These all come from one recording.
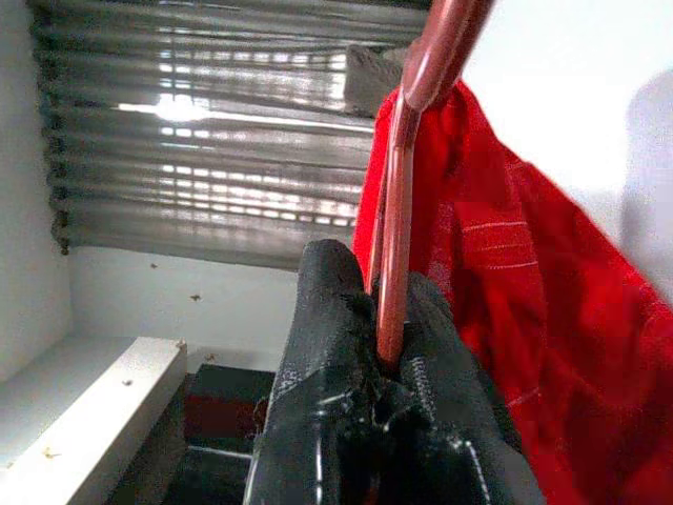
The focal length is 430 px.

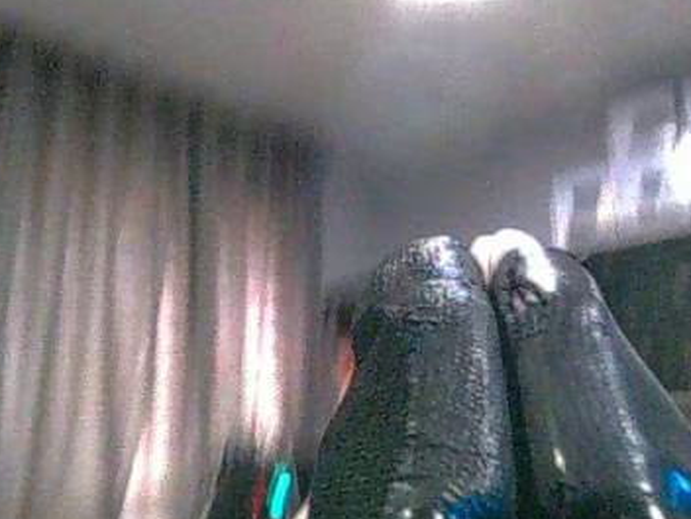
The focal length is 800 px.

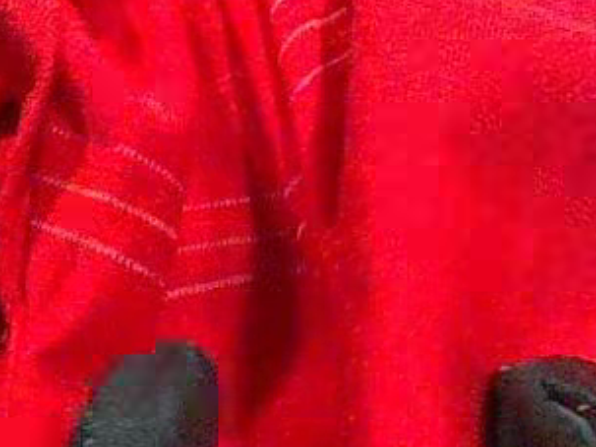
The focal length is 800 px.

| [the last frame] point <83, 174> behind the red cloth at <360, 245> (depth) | 30 mm |
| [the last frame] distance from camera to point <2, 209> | 124 mm |
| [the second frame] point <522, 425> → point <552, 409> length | 3 mm |
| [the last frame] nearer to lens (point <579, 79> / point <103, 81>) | point <579, 79> |
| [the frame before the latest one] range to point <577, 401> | 65 mm |
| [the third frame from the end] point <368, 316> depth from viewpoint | 67 mm |
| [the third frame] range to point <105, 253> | 124 mm |
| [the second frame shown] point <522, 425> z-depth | 66 mm |
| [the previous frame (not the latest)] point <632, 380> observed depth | 67 mm |
